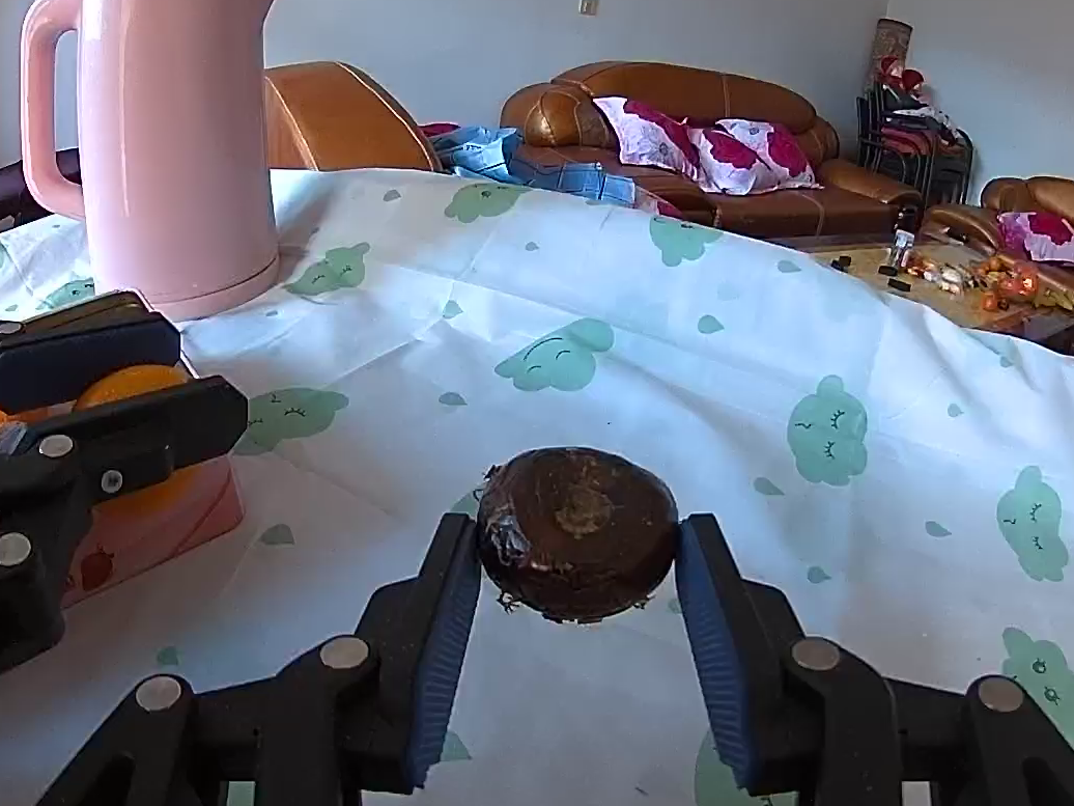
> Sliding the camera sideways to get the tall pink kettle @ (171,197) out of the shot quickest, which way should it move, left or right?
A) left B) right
B) right
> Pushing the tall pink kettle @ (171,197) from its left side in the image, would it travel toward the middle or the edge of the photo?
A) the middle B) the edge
A) the middle
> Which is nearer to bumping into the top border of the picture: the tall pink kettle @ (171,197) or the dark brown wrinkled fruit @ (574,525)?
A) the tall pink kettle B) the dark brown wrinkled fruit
A) the tall pink kettle
